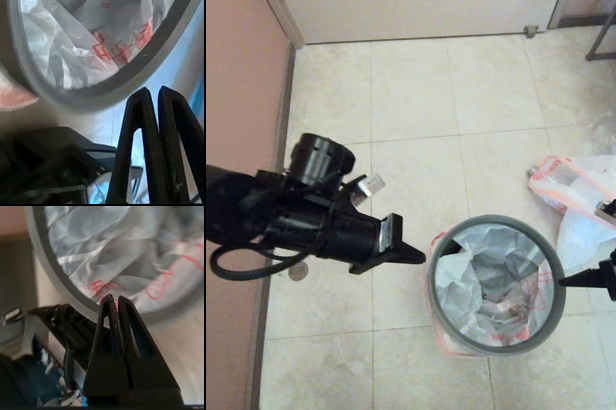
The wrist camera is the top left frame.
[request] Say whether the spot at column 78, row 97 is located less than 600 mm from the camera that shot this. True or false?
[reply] True.
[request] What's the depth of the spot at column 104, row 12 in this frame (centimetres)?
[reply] It's about 35.5 cm away.
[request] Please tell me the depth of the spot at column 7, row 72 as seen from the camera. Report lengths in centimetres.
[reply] The camera is 25.0 cm from the spot at column 7, row 72.
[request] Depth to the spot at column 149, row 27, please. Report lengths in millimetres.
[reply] Looks like 353 mm.
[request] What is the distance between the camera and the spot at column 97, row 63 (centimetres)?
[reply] Depth: 32.3 cm.
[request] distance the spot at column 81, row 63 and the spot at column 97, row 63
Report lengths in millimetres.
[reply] I get 20 mm.
